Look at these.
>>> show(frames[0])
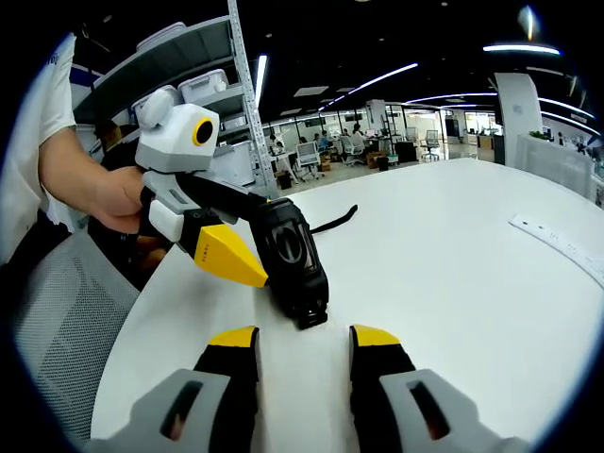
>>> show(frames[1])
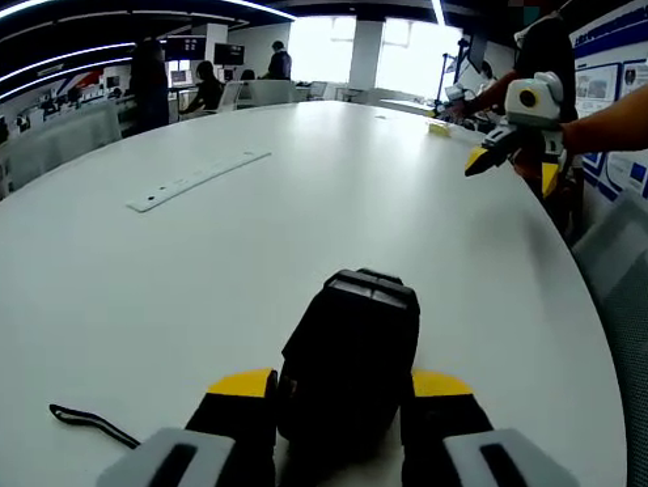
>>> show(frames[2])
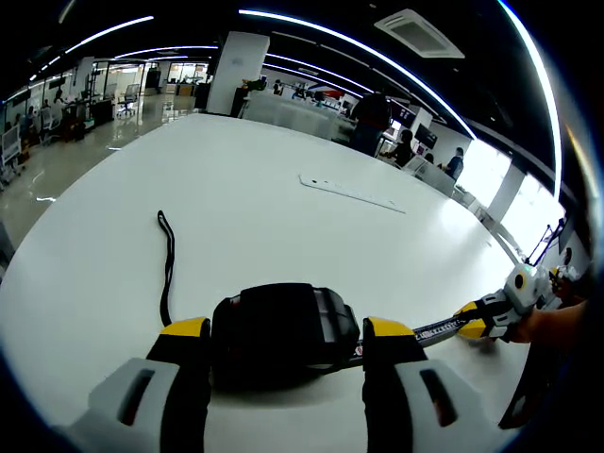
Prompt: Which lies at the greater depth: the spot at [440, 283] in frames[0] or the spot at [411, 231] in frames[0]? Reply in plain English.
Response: The spot at [411, 231] in frames[0] is farther.

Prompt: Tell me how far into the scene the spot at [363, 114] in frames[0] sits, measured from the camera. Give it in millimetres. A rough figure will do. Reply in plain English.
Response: 5101 mm from the camera.

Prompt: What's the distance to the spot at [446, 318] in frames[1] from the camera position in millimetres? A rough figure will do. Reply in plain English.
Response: That's 198 mm.

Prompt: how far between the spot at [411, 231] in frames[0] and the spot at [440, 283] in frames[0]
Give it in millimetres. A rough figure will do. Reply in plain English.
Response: Straight line: 102 mm.

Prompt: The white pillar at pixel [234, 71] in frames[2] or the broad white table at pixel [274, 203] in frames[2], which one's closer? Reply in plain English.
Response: The broad white table, by the look of it.

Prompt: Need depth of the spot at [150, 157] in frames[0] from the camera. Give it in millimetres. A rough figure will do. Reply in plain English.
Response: I'd estimate 124 mm.

